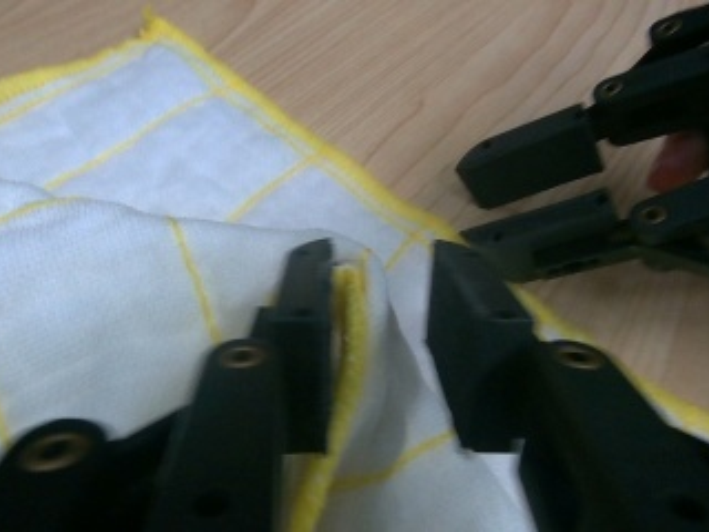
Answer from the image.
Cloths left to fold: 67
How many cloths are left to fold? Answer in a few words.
67 cloths left
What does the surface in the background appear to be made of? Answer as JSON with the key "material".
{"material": "wood"}
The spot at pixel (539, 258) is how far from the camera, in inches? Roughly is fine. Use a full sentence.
From the viewpoint of this photo, the spot at pixel (539, 258) is 5 inches away.
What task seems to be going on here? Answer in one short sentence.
Robot grippers seem to be handling a cloth, perhaps to fold it.
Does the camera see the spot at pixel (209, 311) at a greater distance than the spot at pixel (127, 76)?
no
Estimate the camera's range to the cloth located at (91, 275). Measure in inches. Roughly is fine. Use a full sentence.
The range from the camera to the cloth located at (91, 275) is 4 inches.
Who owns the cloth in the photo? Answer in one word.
Unknown
